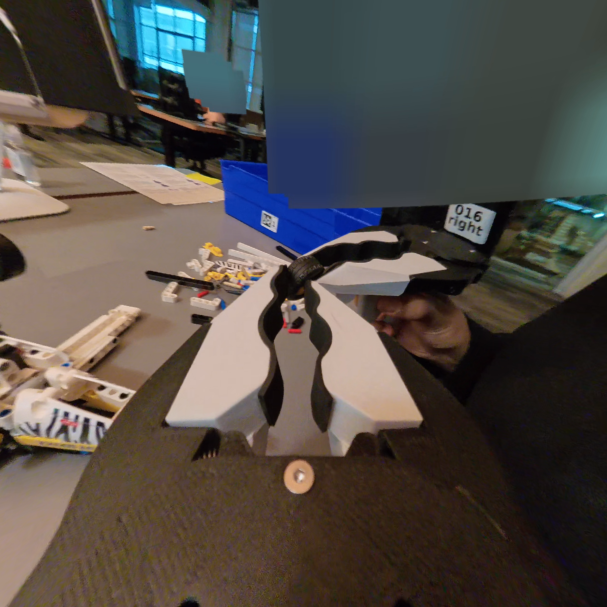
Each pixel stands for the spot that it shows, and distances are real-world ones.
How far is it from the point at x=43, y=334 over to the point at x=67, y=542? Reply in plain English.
The segment joining the point at x=43, y=334 and the point at x=67, y=542 has a length of 25.6 cm.
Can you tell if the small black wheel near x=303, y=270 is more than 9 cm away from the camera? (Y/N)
Y.
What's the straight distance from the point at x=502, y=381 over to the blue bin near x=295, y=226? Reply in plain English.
A string stretched from the point at x=502, y=381 to the blue bin near x=295, y=226 would measure 37.1 cm.
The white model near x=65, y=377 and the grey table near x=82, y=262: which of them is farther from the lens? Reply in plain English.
From the camera's viewpoint, the farther of the white model near x=65, y=377 and the grey table near x=82, y=262 is the grey table.
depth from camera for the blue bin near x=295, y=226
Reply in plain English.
The depth of the blue bin near x=295, y=226 is 46.4 cm.
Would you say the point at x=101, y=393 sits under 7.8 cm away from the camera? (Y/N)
N.
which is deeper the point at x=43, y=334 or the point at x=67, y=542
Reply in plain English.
Looking at the point at x=43, y=334 and the point at x=67, y=542, the one further back is the point at x=43, y=334.
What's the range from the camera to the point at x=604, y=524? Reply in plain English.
In this image, the depth of the point at x=604, y=524 is roughly 11.9 cm.
